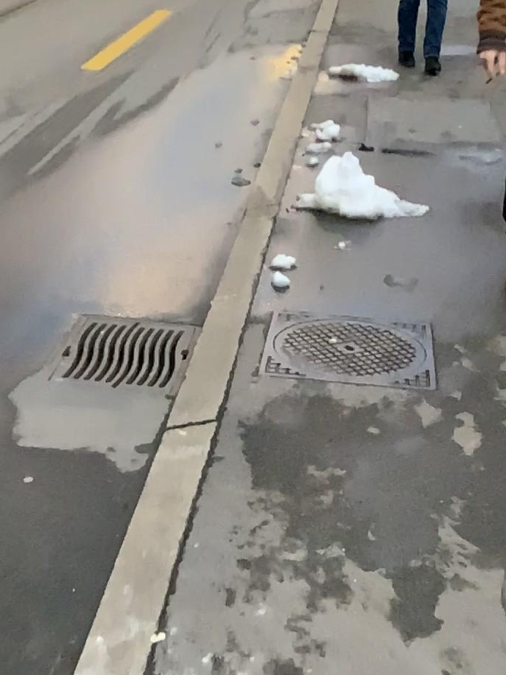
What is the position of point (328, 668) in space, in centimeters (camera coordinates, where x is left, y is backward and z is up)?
(-14, -221, -61)

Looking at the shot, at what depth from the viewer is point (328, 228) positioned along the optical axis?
4708 millimetres

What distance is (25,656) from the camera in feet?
7.55

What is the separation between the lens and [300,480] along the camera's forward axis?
2861 mm

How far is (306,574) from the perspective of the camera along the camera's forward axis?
249 cm

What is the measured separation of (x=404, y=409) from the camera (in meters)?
3.24

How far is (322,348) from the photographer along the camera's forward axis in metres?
3.61

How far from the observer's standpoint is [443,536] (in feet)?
8.69

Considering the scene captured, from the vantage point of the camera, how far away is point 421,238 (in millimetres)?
4602

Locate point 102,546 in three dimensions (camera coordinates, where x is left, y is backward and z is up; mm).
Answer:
(342, -2670, -476)

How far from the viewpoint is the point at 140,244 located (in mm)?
4675

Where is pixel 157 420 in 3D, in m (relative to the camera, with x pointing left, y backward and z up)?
(0.27, -3.27, -0.23)
